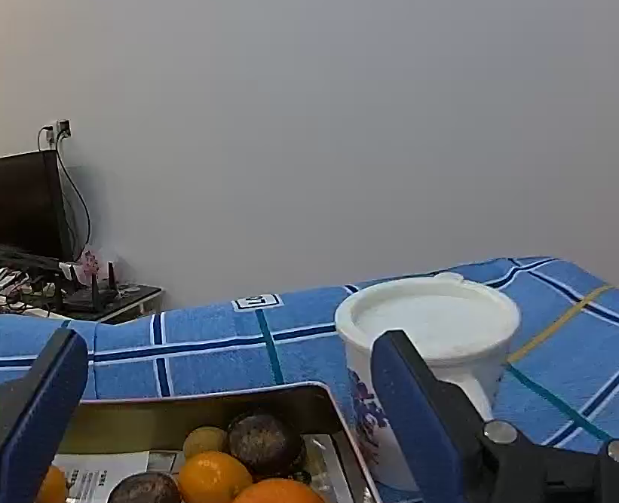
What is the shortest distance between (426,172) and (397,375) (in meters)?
1.089

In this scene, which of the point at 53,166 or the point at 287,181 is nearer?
the point at 287,181

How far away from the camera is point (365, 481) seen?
188 mm

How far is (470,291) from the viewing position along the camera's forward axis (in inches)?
10.41

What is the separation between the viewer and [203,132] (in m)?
1.370

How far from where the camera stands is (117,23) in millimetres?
1405

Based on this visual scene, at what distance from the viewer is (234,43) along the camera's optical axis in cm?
125.2

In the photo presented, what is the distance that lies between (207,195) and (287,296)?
1.118m

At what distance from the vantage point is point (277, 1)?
45.80 inches

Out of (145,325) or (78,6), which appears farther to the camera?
(78,6)

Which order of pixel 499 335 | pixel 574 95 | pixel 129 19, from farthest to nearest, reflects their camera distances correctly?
1. pixel 129 19
2. pixel 574 95
3. pixel 499 335

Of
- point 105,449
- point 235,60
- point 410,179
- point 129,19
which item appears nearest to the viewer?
point 105,449

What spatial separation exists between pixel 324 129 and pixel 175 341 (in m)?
0.993

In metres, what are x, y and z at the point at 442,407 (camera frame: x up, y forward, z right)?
(-0.032, 0.091, 0.029)

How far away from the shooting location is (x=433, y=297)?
0.898 feet

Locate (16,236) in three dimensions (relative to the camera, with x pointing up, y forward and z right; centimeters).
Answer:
(4.7, 171.5, -125.2)

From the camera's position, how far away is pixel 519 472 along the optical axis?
0.235 feet

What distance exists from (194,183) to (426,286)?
49.43 inches

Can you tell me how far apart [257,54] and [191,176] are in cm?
44.4

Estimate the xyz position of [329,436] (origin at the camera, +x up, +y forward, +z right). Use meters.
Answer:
(-0.115, 0.274, 0.016)

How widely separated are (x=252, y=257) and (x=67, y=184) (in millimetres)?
854

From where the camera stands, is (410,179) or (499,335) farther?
(410,179)

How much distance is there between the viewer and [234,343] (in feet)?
1.061
